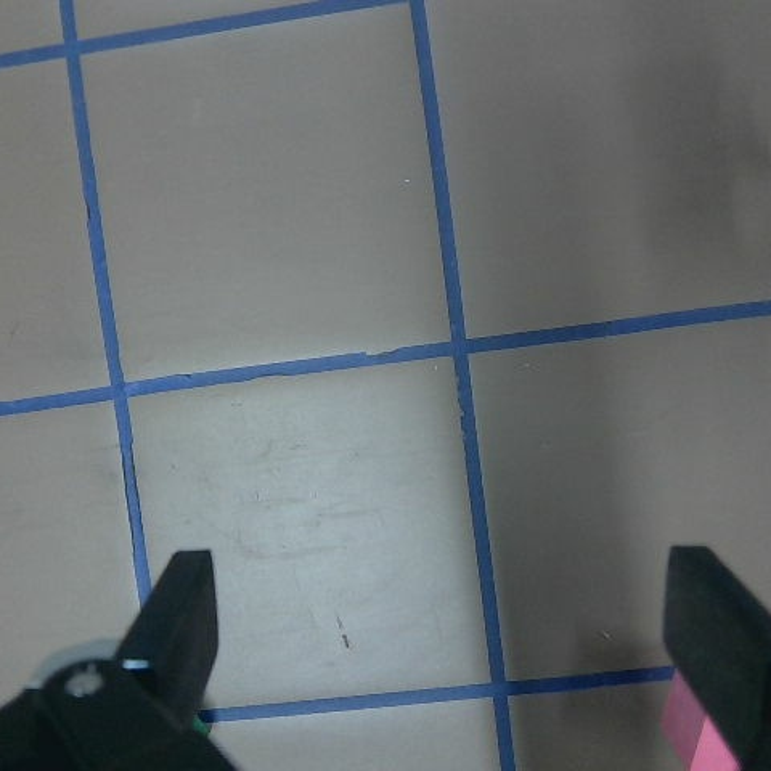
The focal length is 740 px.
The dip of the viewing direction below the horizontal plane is 87 deg.
